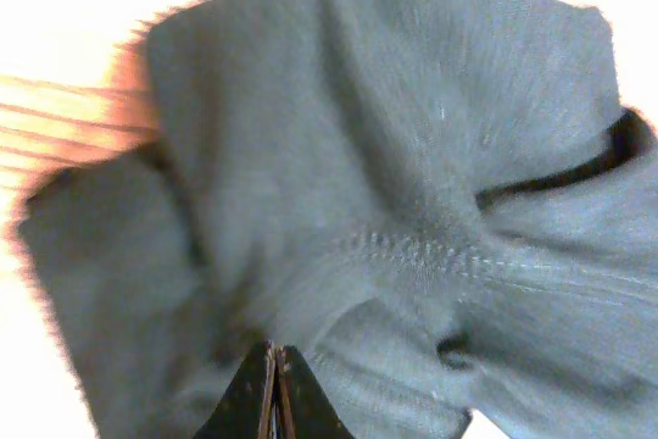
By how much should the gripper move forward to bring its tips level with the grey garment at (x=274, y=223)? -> 3.2 centimeters.
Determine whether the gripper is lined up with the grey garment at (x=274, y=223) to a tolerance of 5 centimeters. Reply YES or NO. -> YES.
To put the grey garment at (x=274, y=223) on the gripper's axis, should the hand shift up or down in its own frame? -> Up.
